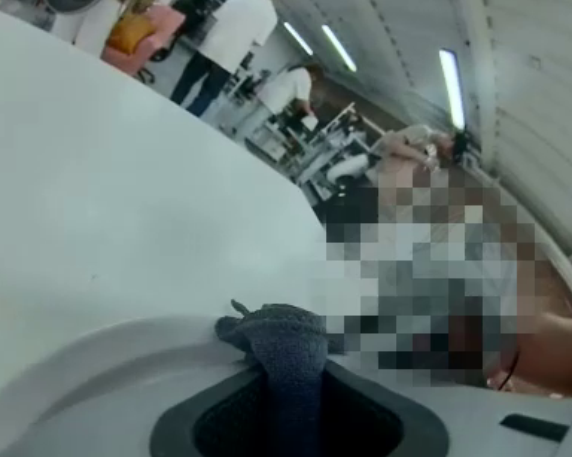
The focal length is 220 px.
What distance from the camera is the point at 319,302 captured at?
281 mm

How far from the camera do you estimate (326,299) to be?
0.305 metres

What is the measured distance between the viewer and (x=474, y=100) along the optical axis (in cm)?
247.7

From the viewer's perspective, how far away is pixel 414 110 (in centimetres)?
410.6

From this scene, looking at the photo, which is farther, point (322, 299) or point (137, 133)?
point (322, 299)

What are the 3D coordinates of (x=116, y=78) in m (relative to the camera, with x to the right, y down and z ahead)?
(-0.228, -0.209, 0.235)

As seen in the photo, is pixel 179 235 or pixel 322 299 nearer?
pixel 179 235

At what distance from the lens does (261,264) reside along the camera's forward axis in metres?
0.239

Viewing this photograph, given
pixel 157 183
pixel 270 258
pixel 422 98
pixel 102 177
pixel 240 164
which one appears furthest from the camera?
pixel 422 98

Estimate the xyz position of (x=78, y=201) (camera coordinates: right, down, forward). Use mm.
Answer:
(-139, -20, 120)

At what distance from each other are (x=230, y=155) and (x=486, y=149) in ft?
14.218

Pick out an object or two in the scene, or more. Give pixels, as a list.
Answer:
- dark grey cloth [286,353]

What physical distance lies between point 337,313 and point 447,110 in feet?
15.711

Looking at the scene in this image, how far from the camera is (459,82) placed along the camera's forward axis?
6.938 ft

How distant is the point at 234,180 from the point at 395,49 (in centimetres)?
483.5

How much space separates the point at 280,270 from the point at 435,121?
4.998m

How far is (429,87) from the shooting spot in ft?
10.957

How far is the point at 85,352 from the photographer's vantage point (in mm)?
79
